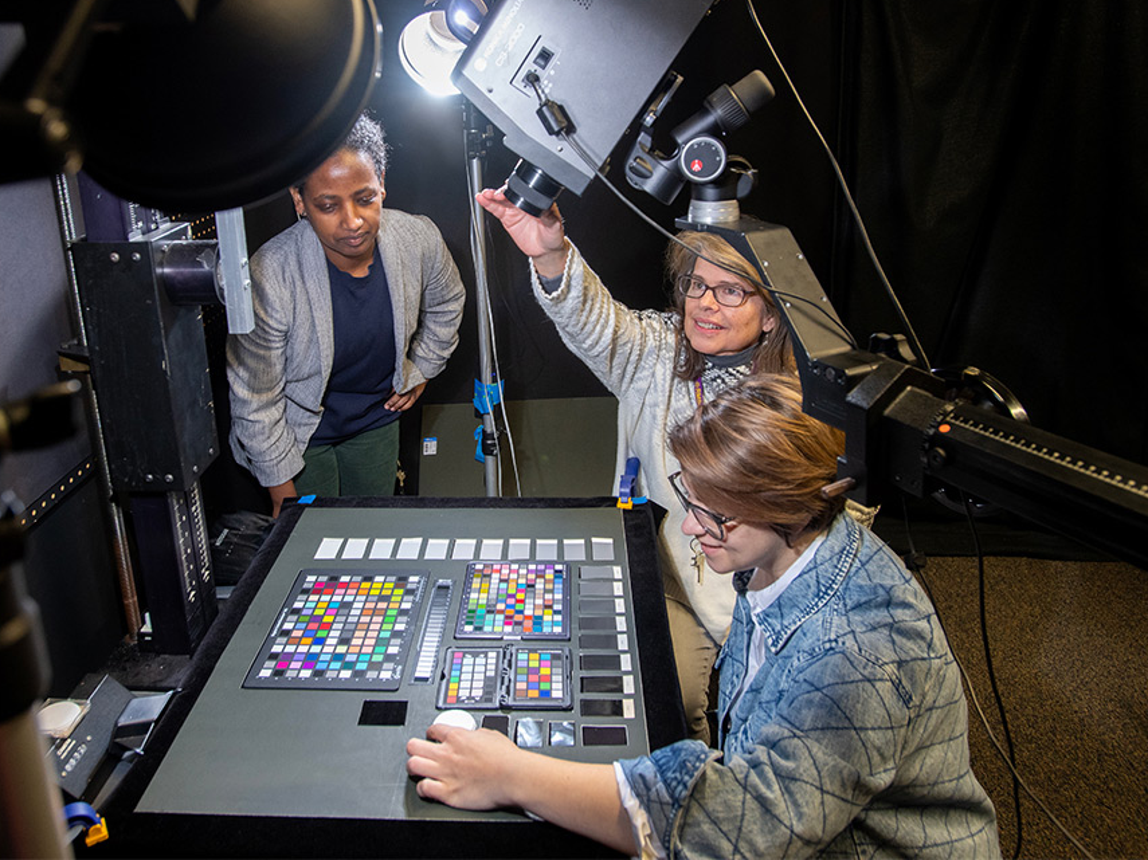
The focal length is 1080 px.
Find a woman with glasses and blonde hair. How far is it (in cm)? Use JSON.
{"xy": [659, 385], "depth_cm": 199.0}
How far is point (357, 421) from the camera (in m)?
2.44
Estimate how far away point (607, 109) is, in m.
1.29
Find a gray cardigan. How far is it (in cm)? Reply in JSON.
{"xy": [306, 334], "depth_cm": 226.5}
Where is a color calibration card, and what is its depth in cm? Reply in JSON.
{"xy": [340, 633], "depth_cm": 145.8}
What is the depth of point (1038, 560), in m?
2.86
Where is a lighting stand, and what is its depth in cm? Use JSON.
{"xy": [484, 295], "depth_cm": 225.7}
